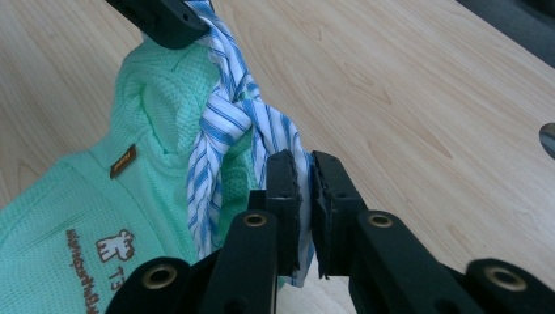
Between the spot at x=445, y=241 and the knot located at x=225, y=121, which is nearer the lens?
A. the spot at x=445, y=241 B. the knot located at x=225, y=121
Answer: B
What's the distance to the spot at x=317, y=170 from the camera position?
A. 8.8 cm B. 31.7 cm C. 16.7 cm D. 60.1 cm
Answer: A
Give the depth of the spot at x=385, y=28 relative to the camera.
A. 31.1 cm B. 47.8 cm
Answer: A
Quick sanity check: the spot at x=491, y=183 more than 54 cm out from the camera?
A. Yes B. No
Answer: B
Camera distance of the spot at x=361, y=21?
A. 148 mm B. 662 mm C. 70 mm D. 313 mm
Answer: D
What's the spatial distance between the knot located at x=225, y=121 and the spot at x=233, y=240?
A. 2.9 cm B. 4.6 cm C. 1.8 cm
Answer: B
